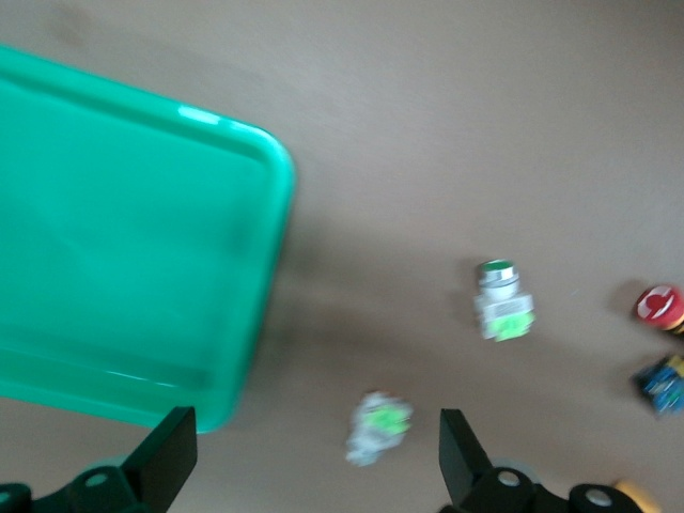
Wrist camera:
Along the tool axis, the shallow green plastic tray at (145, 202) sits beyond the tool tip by 18.4 centimetres.
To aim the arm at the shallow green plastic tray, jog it 15.4 centimetres to the left and 9.5 centimetres up.
